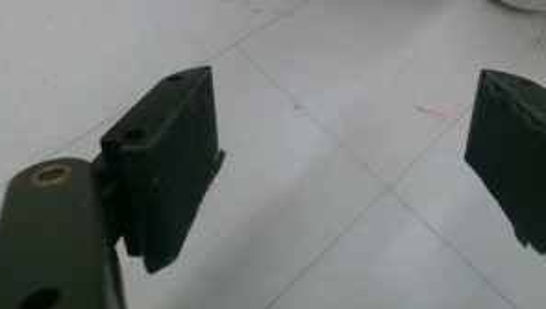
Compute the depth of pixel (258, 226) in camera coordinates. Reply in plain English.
Looks like 14 cm.
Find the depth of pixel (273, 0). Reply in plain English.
Pixel (273, 0) sits about 20 cm away.
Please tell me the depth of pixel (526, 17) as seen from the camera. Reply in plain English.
It's 19 cm away.
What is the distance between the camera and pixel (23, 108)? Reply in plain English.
Estimated at 17 cm.
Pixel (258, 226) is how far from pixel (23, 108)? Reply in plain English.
Around 10 cm, point to point.
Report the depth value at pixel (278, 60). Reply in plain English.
It's 18 cm away.
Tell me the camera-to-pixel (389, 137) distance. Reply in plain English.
16 cm.
